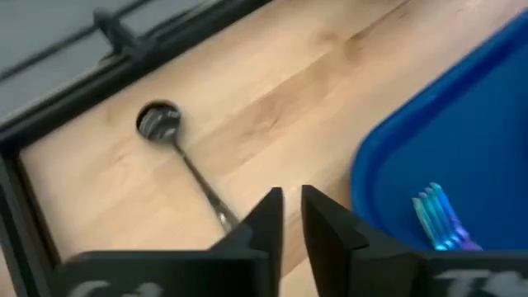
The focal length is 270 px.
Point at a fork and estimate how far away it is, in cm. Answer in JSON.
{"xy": [448, 235], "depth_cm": 18.5}
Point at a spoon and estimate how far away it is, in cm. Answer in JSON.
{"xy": [158, 120], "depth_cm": 24.3}
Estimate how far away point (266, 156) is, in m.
0.229
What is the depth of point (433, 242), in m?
0.188
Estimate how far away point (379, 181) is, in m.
0.212
